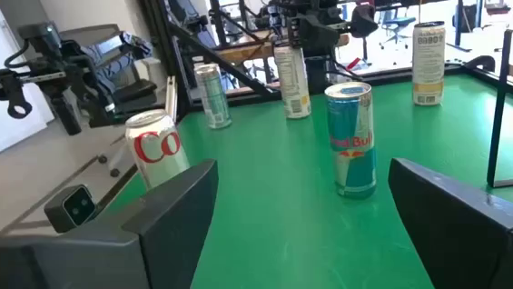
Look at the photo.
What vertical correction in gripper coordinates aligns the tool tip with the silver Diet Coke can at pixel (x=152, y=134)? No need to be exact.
Go 9 centimeters down.
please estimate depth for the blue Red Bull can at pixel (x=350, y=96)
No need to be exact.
Somewhere near 31 centimeters.
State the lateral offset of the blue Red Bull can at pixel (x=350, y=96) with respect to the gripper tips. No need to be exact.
6 centimeters right or so.
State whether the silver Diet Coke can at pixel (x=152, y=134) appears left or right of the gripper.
Should be left.
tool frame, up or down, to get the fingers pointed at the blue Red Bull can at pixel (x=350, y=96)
Move the gripper down.
